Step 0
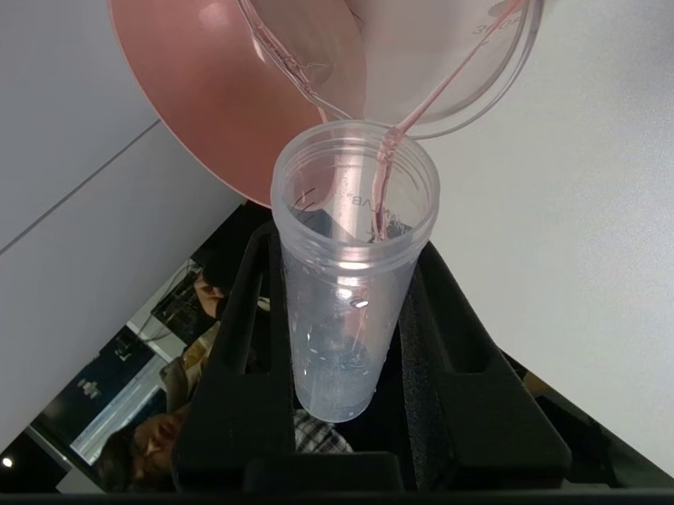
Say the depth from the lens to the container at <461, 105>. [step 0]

243 mm.

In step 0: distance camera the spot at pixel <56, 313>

478 mm.

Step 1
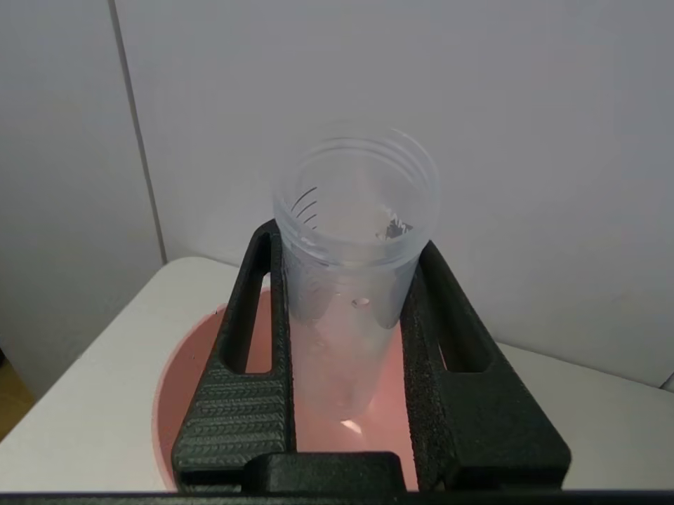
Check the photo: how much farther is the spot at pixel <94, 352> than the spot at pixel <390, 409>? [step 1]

51 mm.

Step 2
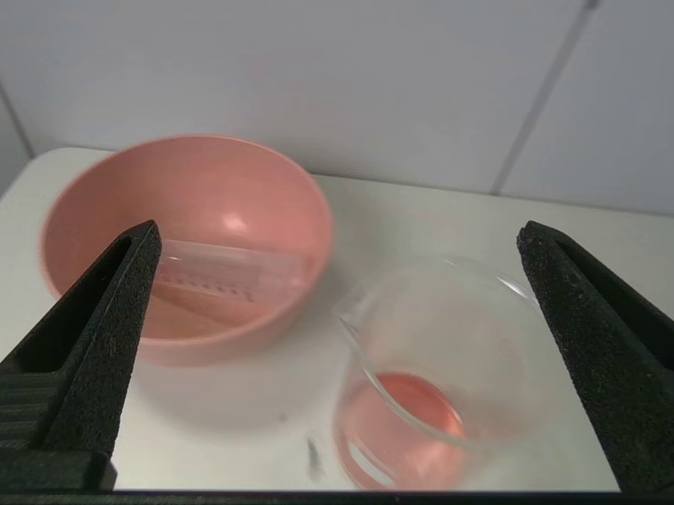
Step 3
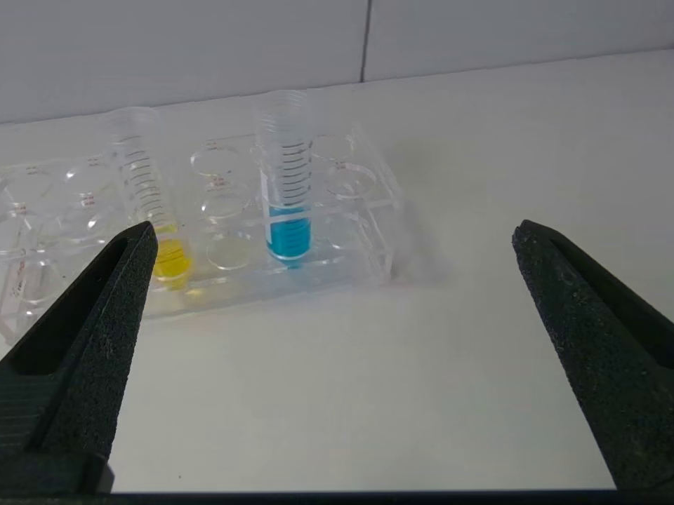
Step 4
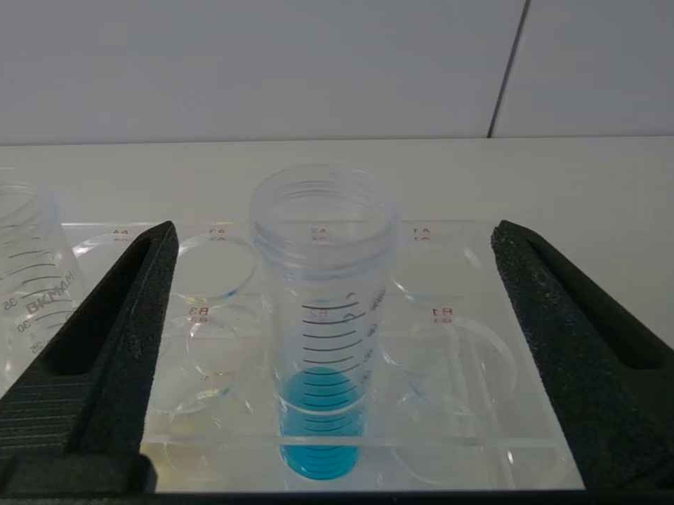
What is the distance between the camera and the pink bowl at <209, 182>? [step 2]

290 mm.

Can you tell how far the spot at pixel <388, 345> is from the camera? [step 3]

285 mm.

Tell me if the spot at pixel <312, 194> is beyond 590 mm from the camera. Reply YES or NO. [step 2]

NO.

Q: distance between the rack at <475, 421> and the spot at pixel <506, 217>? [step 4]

141 mm.

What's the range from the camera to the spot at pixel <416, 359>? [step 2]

285 mm.

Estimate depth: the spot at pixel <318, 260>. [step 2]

231 mm.

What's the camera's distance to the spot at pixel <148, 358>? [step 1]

316 mm.

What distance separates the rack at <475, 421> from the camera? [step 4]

193 mm.

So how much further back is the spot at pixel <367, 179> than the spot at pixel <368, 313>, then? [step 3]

86 mm.

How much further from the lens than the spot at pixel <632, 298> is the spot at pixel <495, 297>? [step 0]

84 mm.

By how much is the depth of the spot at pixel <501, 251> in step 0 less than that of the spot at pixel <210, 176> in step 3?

63 mm.

